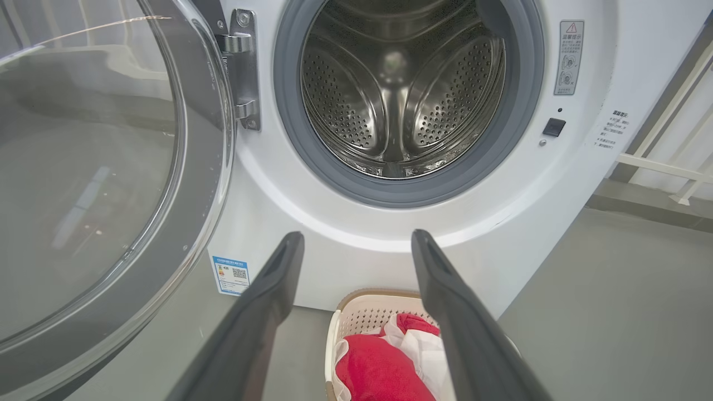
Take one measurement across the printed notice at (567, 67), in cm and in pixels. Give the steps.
Real span ≈ 8.7 cm
Edges: (565, 94), (572, 21)
Span in the image = √((572 − 565)² + (94 − 21)²) = 73 px
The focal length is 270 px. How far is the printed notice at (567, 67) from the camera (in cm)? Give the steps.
Distance from the camera = focal length × real span / span in the image = 270 × 8.7 / 73 = 32.2 cm
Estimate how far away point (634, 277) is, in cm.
88.5
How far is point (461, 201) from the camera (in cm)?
45.1
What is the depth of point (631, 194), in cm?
127.2
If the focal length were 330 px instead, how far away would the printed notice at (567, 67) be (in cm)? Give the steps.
Distance from the camera = focal length × real span / span in the image = 330 × 8.7 / 73 = 39.3 cm
